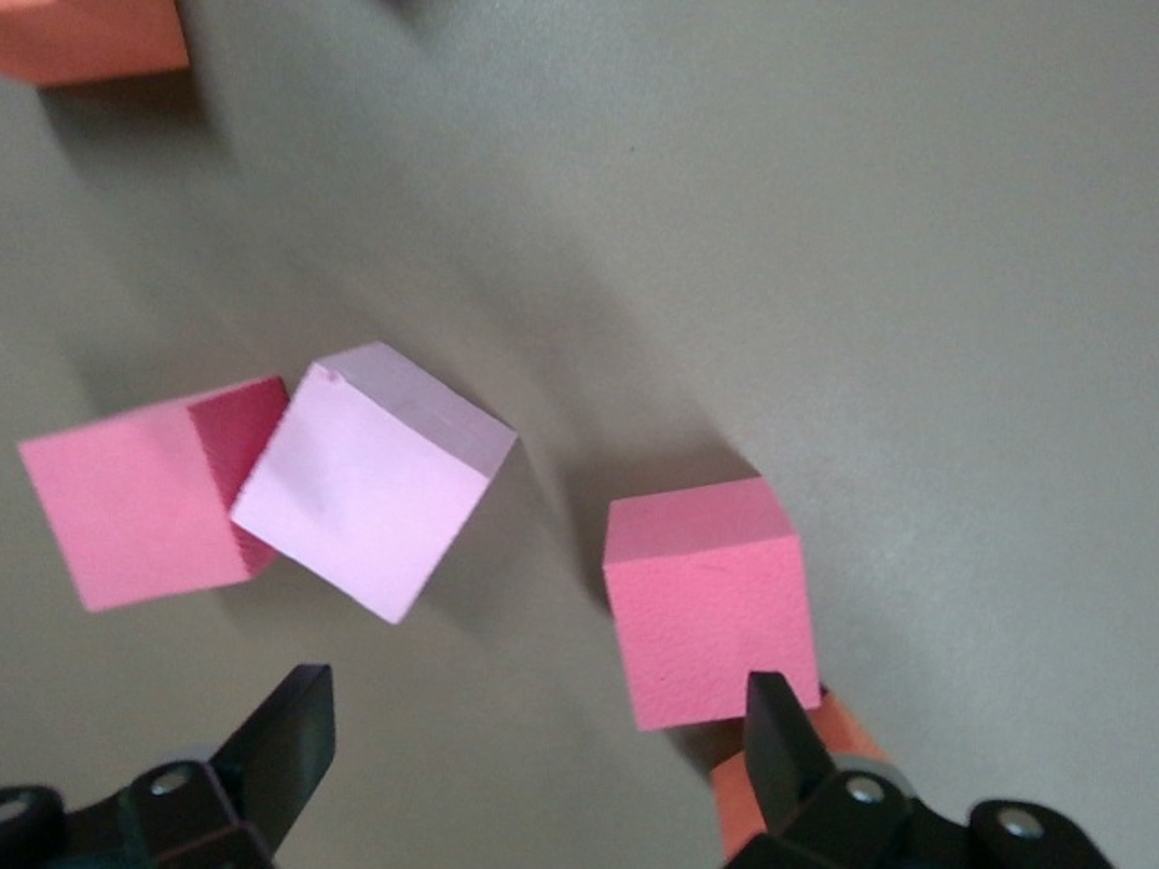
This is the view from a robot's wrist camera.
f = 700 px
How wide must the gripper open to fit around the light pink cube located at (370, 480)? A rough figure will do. Roughly 63 millimetres
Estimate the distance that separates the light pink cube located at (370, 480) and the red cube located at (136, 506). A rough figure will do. Roughly 77 millimetres
